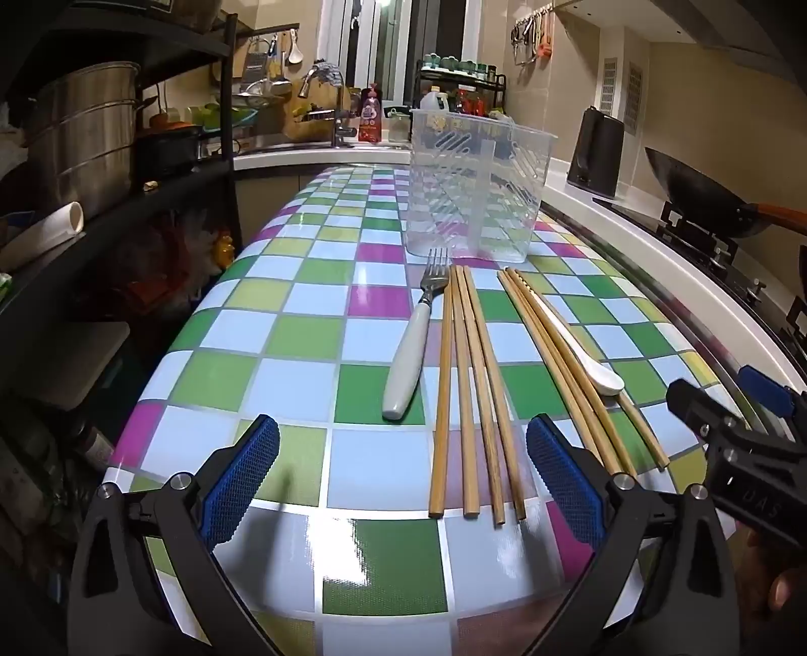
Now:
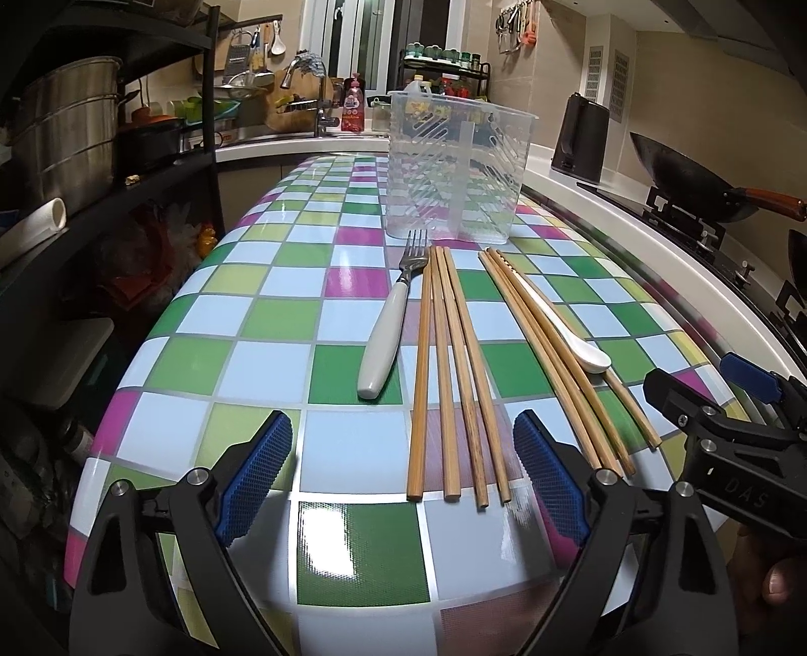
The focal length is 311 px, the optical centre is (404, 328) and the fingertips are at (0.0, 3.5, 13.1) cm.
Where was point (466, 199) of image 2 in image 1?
[486, 215]
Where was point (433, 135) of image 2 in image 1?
[452, 147]
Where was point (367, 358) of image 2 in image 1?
[392, 379]
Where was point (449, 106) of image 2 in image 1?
[468, 121]
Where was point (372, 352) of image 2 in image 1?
[396, 374]
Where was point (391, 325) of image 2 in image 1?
[414, 347]
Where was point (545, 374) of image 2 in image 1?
[561, 396]
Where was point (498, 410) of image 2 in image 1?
[515, 431]
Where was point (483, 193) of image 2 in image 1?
[501, 209]
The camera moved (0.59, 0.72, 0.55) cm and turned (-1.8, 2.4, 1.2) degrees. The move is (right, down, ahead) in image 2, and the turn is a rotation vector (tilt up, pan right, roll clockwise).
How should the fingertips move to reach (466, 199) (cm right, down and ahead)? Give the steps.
In image 1: (486, 215)
Lens distortion: small
With the camera's turn undone = (486, 215) rotated by (1.8, -2.4, -1.2) degrees = (471, 203)
Disparity in x = 471 − 466 = 5 px, too small to triangulate
Depth by eye ≈ 30.2 cm
Right of the camera ≈ 6.6 cm
Down from the camera ≈ -13.5 cm
Offset = (right, down, depth) − fingertips = (6.6, -13.5, 30.2) − (0.0, 3.5, 13.1) = (6.6, -17.0, 17.1) cm
Would closing now pinch that exact spot? no
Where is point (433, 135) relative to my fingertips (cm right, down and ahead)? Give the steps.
In image 1: (452, 147)
Lens distortion: too large to triangulate
Depth by eye ≈ 25.4 cm
Right of the camera ≈ 2.8 cm
Down from the camera ≈ -18.4 cm
Offset = (right, down, depth) − fingertips = (2.8, -18.4, 25.4) − (0.0, 3.5, 13.1) = (2.8, -21.9, 12.3) cm
Would closing now pinch that exact spot? no
